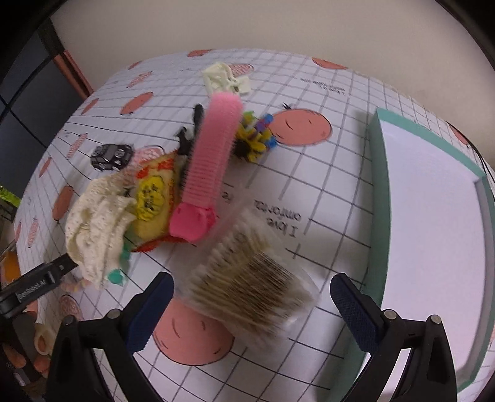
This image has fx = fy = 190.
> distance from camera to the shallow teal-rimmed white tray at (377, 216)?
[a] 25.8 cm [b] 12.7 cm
b
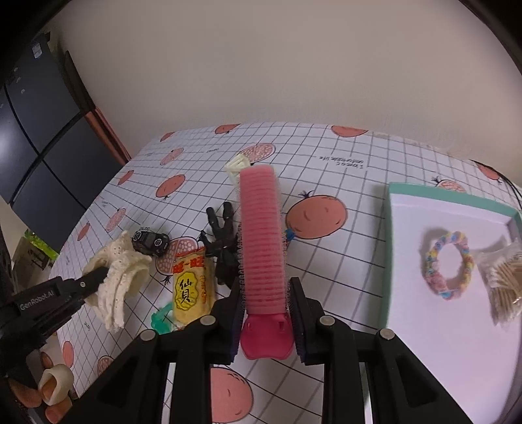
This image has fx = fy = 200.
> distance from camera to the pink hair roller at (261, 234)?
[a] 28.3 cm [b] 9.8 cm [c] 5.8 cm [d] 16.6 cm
b
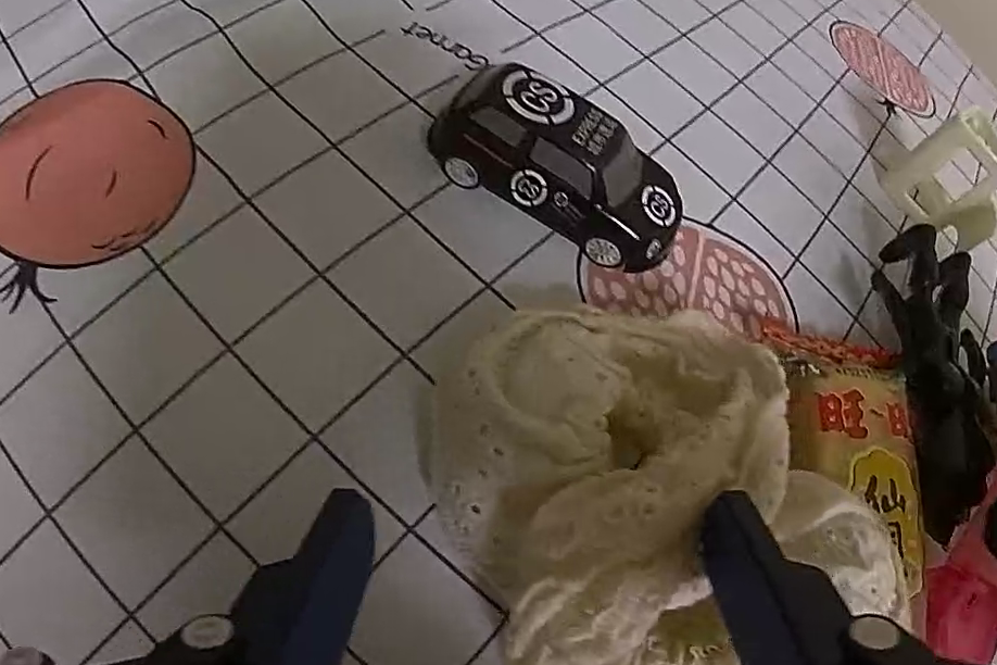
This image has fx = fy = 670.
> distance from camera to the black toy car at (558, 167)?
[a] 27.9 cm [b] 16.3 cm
b
